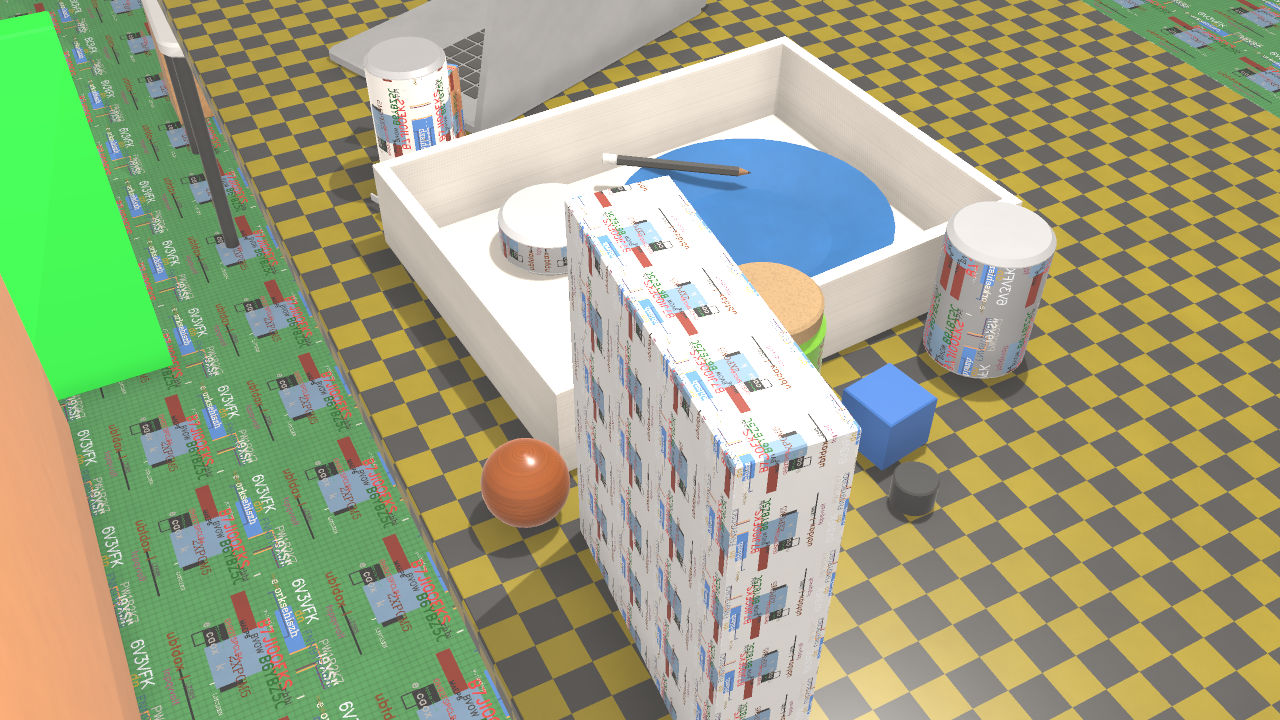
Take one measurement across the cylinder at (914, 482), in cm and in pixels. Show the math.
True span ≈ 3.5 cm
Endpoints: (907, 514), (920, 462)
Apparent span = √((920 − 907)² + (514 − 462)²) = 54 px
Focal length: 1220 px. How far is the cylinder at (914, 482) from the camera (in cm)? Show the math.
Distance from the camera = focal length × true span / apparent span = 1220 × 3.5 / 54 = 79.1 cm
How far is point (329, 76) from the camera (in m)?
1.199
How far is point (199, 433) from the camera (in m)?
2.109
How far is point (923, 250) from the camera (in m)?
0.888
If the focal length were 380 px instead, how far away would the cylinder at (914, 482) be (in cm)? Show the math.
Distance from the camera = focal length × true span / apparent span = 380 × 3.5 / 54 = 24.6 cm
